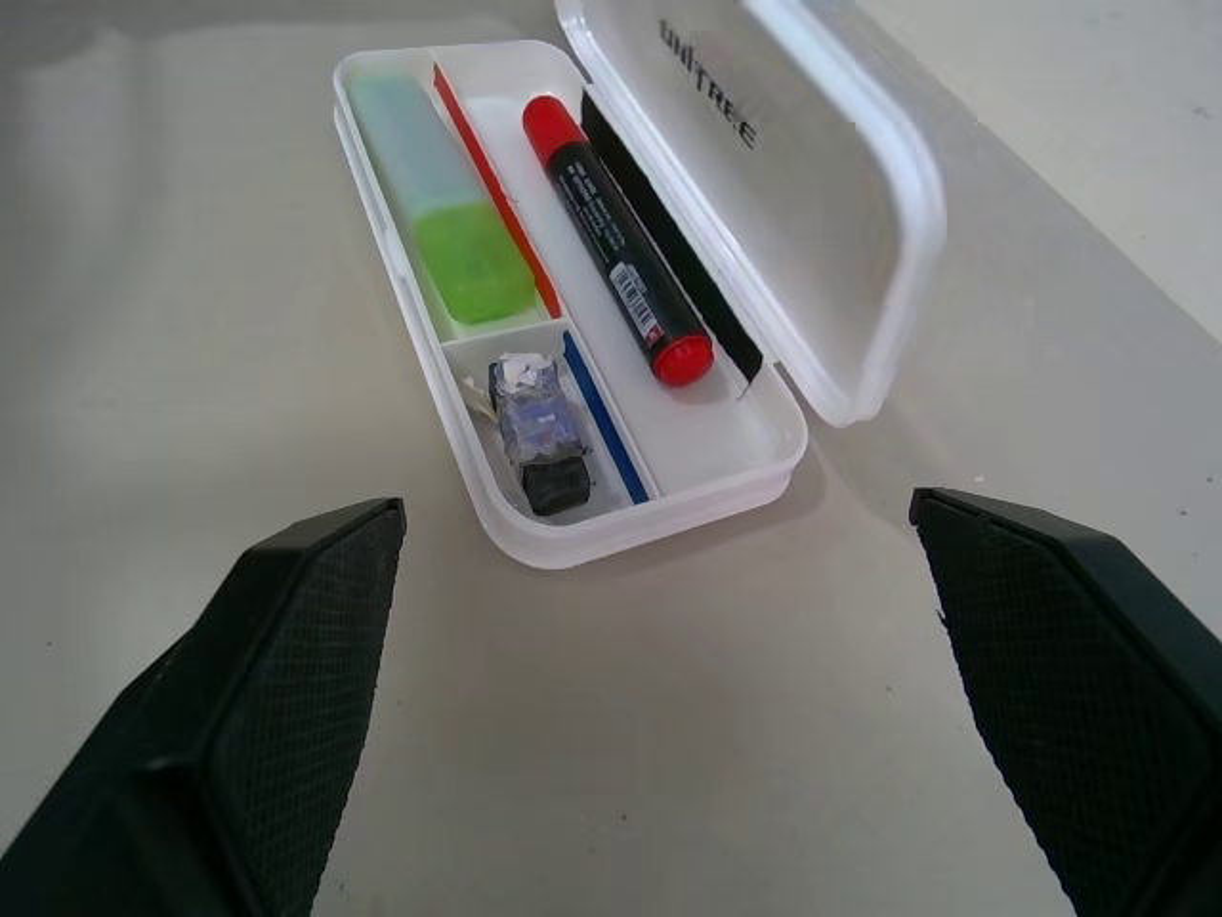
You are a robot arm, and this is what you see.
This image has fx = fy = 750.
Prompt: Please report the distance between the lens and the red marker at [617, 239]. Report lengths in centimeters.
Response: Around 22.5 cm

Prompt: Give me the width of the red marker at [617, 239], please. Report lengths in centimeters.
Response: Around 1.8 cm

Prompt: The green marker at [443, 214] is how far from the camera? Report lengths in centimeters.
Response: Around 22.1 cm

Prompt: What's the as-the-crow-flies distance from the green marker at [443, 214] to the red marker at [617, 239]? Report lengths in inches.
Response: Around 2.0 in

